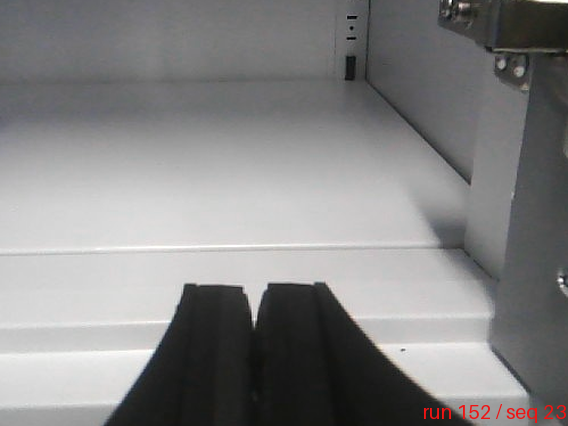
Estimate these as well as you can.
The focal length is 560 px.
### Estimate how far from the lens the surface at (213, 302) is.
10.4 centimetres.

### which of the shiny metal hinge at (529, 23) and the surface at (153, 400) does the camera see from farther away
The shiny metal hinge at (529, 23).

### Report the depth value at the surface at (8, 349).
20.0 centimetres.

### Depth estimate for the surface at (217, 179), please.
32.4 centimetres.

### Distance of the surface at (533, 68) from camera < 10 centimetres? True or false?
False.

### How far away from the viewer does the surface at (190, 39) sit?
53.8 centimetres.

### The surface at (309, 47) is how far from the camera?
54.5 centimetres.

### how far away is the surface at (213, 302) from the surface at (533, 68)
13.3 centimetres.

